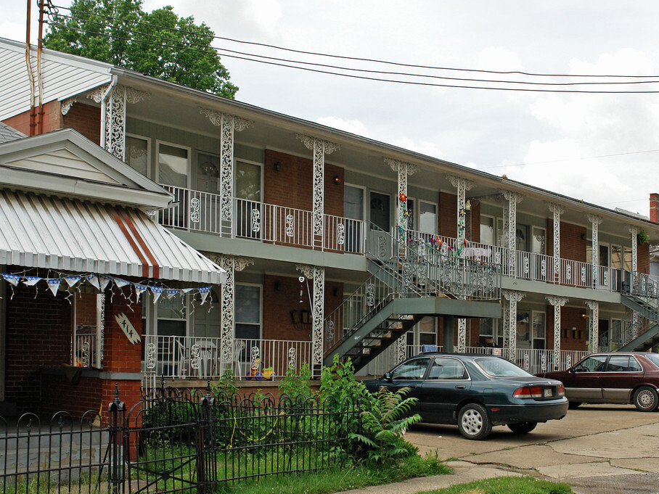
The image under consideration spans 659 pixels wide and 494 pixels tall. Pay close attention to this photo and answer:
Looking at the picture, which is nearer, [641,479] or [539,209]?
[641,479]

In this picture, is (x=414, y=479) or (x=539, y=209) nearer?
(x=414, y=479)

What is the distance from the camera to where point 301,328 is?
20779mm

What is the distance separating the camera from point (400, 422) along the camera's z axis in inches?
411

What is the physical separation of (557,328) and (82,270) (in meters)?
18.9

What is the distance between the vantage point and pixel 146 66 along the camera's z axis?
3623 centimetres

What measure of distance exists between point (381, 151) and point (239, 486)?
1206cm

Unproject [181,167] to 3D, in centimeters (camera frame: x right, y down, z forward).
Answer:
(-337, -180, 1828)

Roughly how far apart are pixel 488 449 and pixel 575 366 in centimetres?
927

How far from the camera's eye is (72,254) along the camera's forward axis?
33.3 feet

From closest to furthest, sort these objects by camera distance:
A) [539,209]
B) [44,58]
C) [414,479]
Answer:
[414,479] < [44,58] < [539,209]

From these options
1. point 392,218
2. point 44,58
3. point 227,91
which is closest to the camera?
point 44,58

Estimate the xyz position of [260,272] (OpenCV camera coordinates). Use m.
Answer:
(-1.71, 0.62, 19.89)

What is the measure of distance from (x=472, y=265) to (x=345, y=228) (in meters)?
3.44

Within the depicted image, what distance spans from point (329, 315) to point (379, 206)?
148 inches

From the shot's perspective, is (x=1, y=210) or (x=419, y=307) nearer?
(x=1, y=210)

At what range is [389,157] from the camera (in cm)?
2041

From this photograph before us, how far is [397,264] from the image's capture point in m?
19.7

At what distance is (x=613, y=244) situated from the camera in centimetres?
3455

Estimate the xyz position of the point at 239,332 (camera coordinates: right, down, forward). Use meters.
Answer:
(-2.16, 2.07, 19.53)

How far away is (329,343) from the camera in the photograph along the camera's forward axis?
21029mm

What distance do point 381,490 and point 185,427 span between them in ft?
9.36

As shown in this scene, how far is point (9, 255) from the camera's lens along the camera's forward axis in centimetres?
951
